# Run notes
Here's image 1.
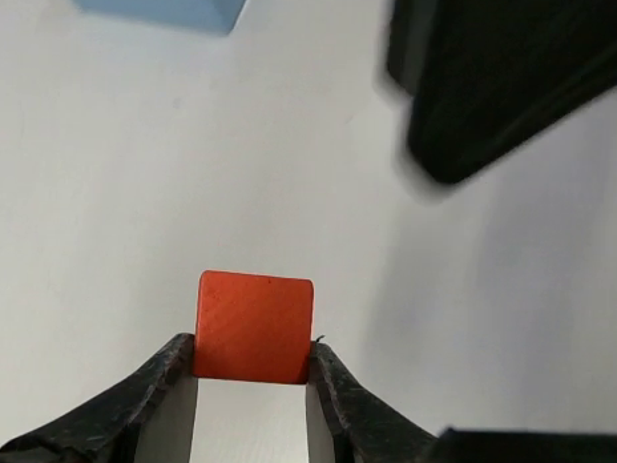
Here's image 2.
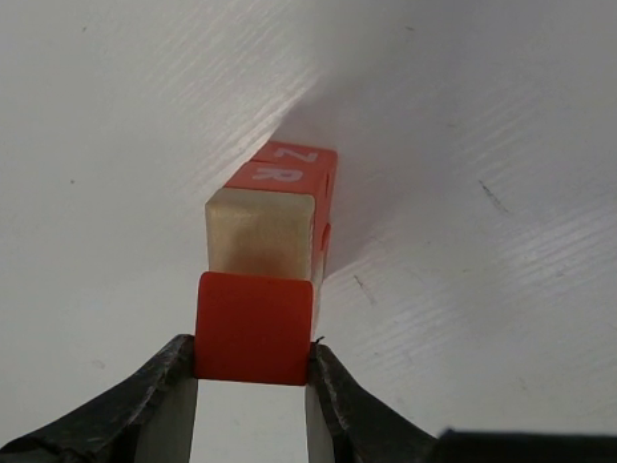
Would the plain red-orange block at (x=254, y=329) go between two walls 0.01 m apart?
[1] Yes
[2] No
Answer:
[2] No
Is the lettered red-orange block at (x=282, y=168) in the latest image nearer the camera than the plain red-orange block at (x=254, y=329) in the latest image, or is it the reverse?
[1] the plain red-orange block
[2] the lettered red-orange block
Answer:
[1] the plain red-orange block
